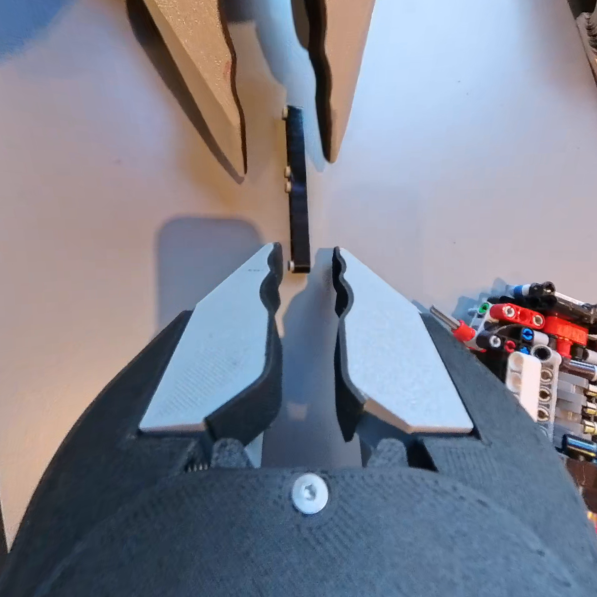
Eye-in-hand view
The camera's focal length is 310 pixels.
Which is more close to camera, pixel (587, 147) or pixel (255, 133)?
pixel (255, 133)
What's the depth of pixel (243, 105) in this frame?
16 cm
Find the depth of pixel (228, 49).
10 cm
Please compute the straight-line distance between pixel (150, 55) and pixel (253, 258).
12 cm
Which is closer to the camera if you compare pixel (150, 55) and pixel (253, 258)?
pixel (253, 258)
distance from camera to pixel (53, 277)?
14 cm
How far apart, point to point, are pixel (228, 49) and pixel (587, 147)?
23 cm
